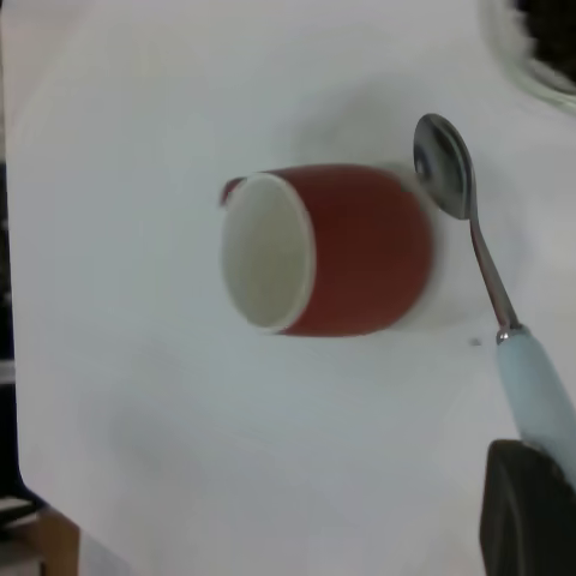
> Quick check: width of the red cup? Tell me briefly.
The red cup: about 11.1 cm.
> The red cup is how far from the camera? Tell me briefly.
Approximately 34.2 cm.
